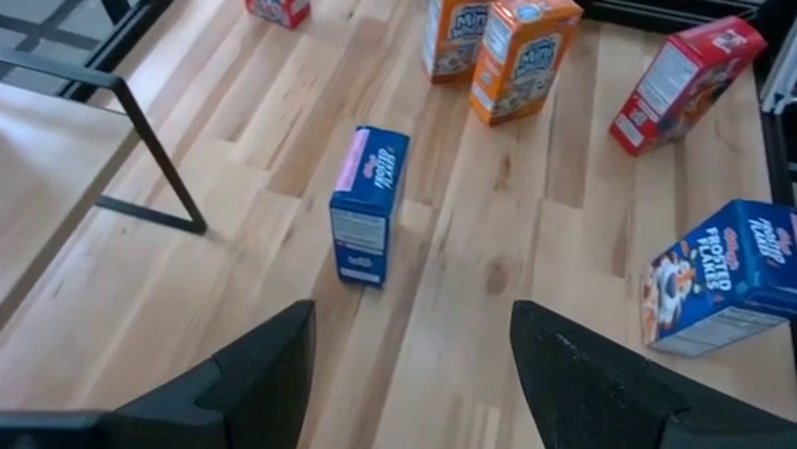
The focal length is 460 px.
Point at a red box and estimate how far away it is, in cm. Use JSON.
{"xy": [705, 54], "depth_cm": 38.5}
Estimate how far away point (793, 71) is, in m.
0.517
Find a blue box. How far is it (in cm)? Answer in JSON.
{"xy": [367, 196], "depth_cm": 30.1}
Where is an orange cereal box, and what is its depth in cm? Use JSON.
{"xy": [532, 26], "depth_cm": 40.5}
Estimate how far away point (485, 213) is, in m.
0.447
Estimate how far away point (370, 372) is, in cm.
37.1
